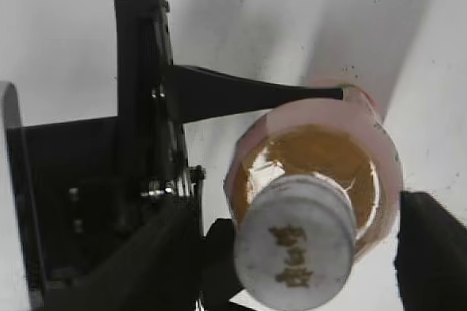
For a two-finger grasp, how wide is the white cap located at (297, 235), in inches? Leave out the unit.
1.1
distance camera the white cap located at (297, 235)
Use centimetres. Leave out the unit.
11.6
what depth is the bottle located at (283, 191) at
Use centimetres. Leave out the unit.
12.0
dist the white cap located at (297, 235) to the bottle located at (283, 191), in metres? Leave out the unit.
0.011
